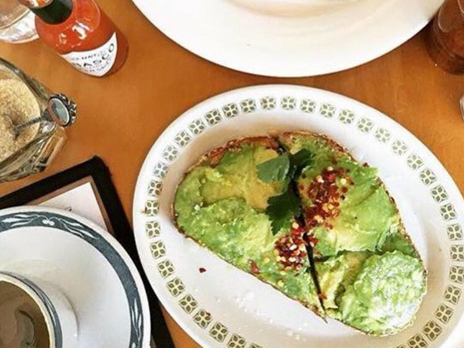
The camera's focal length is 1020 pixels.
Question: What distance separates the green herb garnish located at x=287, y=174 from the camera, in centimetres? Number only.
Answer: 65.5

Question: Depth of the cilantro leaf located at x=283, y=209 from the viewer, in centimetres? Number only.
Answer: 64.9

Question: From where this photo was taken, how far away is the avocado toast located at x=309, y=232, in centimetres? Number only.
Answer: 65.6

